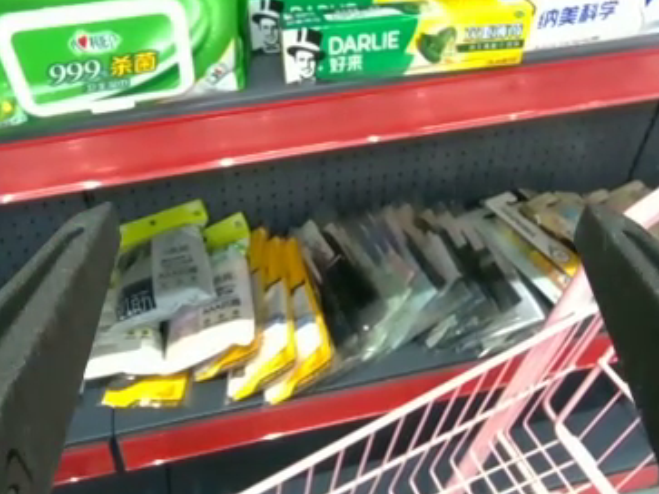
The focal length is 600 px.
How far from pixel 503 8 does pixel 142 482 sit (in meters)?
0.90

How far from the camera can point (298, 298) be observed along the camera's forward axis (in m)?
0.77

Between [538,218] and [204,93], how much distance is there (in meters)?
0.64

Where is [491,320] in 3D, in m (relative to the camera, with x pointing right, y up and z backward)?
(0.208, -0.094, -0.770)

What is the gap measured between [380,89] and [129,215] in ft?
1.62

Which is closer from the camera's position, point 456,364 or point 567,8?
point 567,8

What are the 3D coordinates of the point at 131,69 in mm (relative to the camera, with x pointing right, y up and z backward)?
(-126, 114, -376)

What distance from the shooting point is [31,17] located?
1.102 feet

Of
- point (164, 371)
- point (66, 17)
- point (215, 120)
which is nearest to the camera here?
point (66, 17)

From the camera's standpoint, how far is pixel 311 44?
1.357 feet

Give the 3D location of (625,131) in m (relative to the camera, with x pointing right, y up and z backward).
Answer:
(0.465, 0.181, -0.950)

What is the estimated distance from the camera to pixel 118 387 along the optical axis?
72.0cm

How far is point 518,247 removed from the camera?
34.19 inches

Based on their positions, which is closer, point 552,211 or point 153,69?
point 153,69

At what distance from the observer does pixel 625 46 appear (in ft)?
1.56

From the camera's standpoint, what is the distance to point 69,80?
370 mm

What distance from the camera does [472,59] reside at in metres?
0.44

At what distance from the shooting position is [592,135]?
938mm

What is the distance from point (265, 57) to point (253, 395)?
1.384ft

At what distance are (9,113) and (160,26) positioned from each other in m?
0.12

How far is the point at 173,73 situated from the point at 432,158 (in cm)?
55.8

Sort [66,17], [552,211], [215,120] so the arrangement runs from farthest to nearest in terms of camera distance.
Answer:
[552,211]
[215,120]
[66,17]

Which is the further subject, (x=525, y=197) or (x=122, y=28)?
(x=525, y=197)
